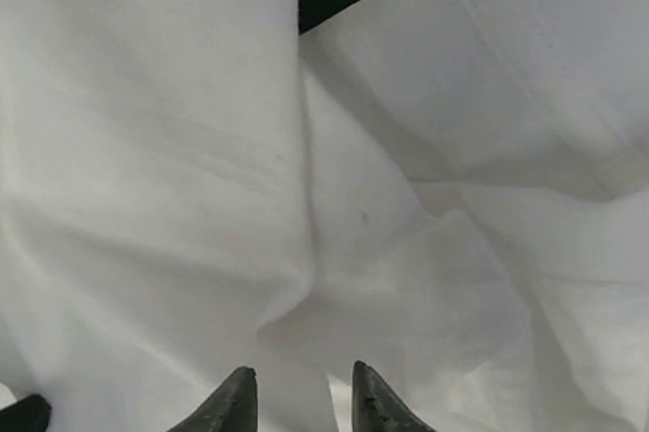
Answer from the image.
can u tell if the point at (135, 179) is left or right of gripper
left

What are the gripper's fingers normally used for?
Grasping and holding things.

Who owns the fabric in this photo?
I can't tell from the photo who owns it.

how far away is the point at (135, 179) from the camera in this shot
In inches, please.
6.4

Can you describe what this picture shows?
A close-up of rumpled, whitish fabric with folds and a stitched seam, with two dark gripper tips at the bottom edge.

